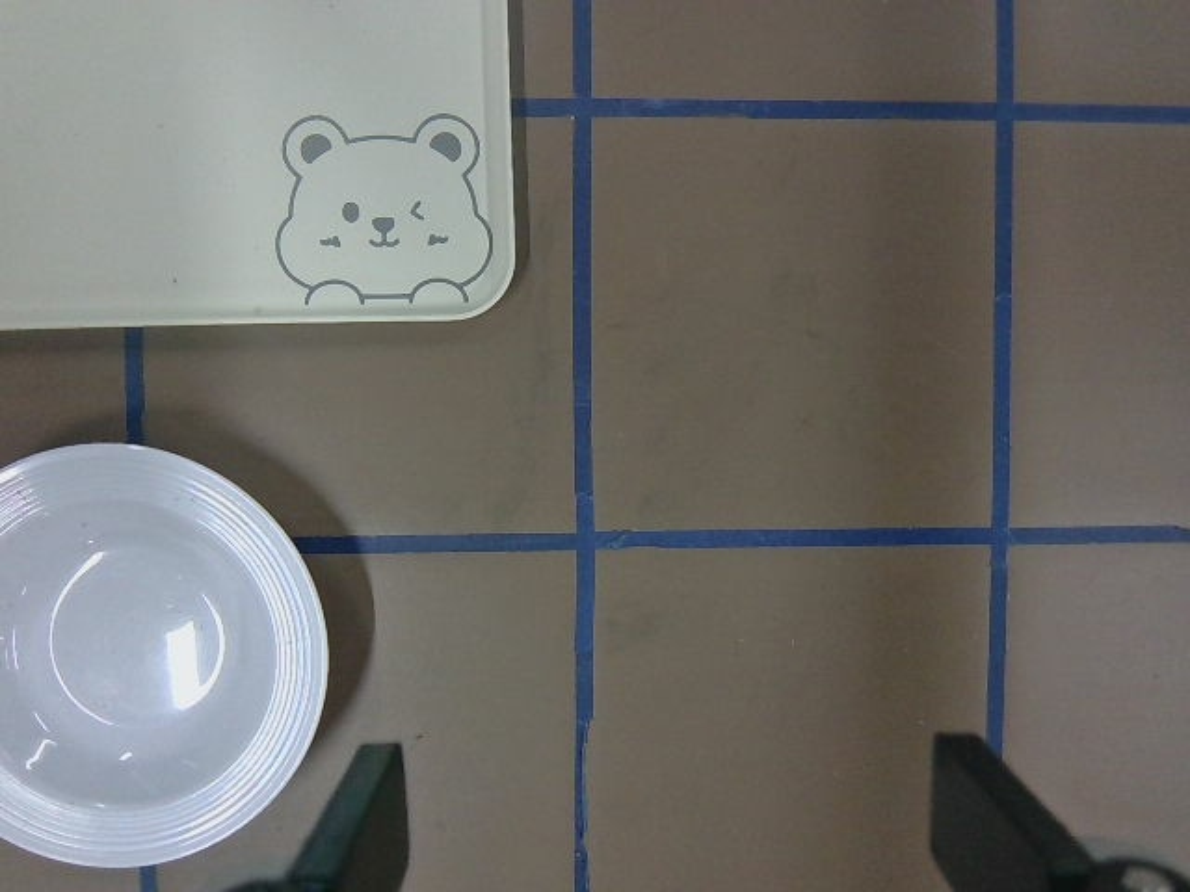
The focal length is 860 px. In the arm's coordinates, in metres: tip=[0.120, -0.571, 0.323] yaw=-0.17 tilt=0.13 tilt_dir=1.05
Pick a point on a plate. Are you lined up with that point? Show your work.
Plate: pixel (162, 632)
Spot straight below the gripper: (597, 556)
Offset right in the picture ≈ -0.239 m
Offset up in the picture ≈ -0.034 m
Picture right, in the arm's axes = (cos(yaw), sin(yaw)) = (cos(-0.17), sin(-0.17)) = (0.986, -0.169)
Picture up, in the arm's axes = (-sin(yaw), cos(yaw)) = (0.169, 0.986)
Move = offset right · picture right + offset up · picture up = -0.239 · (0.986, -0.169) + (-0.034) · (0.169, 0.986) = (-0.241, 0.007) m
Target = tip + move = (0.120, -0.571) + (-0.241, 0.007) = (-0.121, -0.564) m
Length of the move = √((-0.241)² + 0.007²) = 0.241 m
Lined up (within 0.02 m)? 0.241 ≥ 0.02, so no
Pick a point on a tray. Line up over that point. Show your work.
Tray: pixel (263, 158)
Spot straight below the gripper: (597, 556)
Offset right in the picture ≈ -0.175 m
Offset up in the picture ≈ 0.221 m
Picture right, in the arm's axes = (cos(yaw), sin(yaw)) = (cos(-0.17), sin(-0.17)) = (0.986, -0.169)
Picture up, in the arm's axes = (-sin(yaw), cos(yaw)) = (0.169, 0.986)
Move = offset right · picture right + offset up · picture up = -0.175 · (0.986, -0.169) + 0.221 · (0.169, 0.986) = (-0.135, 0.247) m
Target = tip + move = (0.120, -0.571) + (-0.135, 0.247) = (-0.015, -0.324) m
Length of the move = √((-0.135)² + 0.247²) = 0.281 m
Lined up already (within 0.02 m)? 0.281 ≥ 0.02, so no
